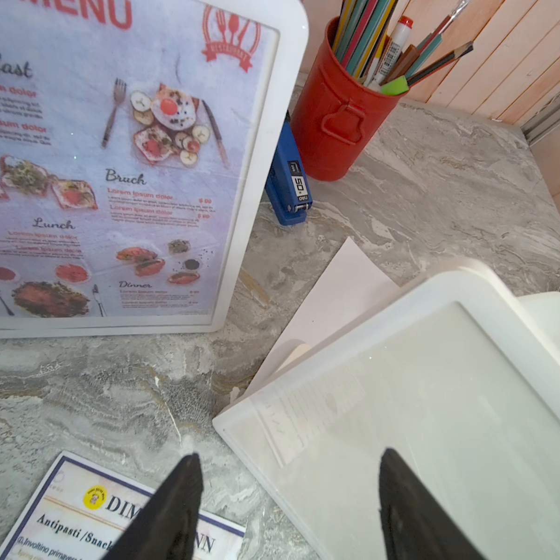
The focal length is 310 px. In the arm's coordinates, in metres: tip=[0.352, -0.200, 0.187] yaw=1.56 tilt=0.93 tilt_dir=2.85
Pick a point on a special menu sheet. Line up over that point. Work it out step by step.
Special menu sheet: pixel (59, 123)
Spot straight below the gripper: (211, 445)
Error right in the image ≈ -0.090 m
Error up in the image ≈ 0.111 m
Image right, in the arm's axes = (cos(yaw), sin(yaw)) = (cos(1.56), sin(1.56)) = (0.011, 1.000)
Image up, in the arm's axes = (-sin(yaw), cos(yaw)) = (-1.000, 0.011)
Move = error right × image right + error up × image up = -0.090 × (0.011, 1.000) + 0.111 × (-1.000, 0.011) = (-0.112, -0.089) m
Target = tip + move = (0.352, -0.200) + (-0.112, -0.089) = (0.240, -0.289) m
Length of the move = √((-0.112)² + (-0.089)²) = 0.143 m
Lined up before moving (within 0.02 m)? 0.143 ≥ 0.02, so no
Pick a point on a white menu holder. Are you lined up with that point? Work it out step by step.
White menu holder: pixel (473, 378)
Spot straight below the gripper: (211, 445)
Error right in the image ≈ 0.050 m
Error up in the image ≈ 0.023 m
Image right, in the arm's axes = (cos(yaw), sin(yaw)) = (cos(1.56), sin(1.56)) = (0.011, 1.000)
Image up, in the arm's axes = (-sin(yaw), cos(yaw)) = (-1.000, 0.011)
Move = error right × image right + error up × image up = 0.050 × (0.011, 1.000) + 0.023 × (-1.000, 0.011) = (-0.022, 0.050) m
Target = tip + move = (0.352, -0.200) + (-0.022, 0.050) = (0.330, -0.150) m
Length of the move = √((-0.022)² + 0.050²) = 0.055 m
Lined up (within 0.02 m)? 0.055 ≥ 0.02, so no
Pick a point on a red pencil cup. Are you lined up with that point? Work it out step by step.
Red pencil cup: pixel (339, 113)
Spot straight below the gripper: (211, 445)
Error right in the image ≈ 0.078 m
Error up in the image ≈ 0.261 m
Image right, in the arm's axes = (cos(yaw), sin(yaw)) = (cos(1.56), sin(1.56)) = (0.011, 1.000)
Image up, in the arm's axes = (-sin(yaw), cos(yaw)) = (-1.000, 0.011)
Move = error right × image right + error up × image up = 0.078 × (0.011, 1.000) + 0.261 × (-1.000, 0.011) = (-0.260, 0.081) m
Target = tip + move = (0.352, -0.200) + (-0.260, 0.081) = (0.092, -0.119) m
Length of the move = √((-0.260)² + 0.081²) = 0.272 m
Lined up (within 0.02 m)? 0.272 ≥ 0.02, so no
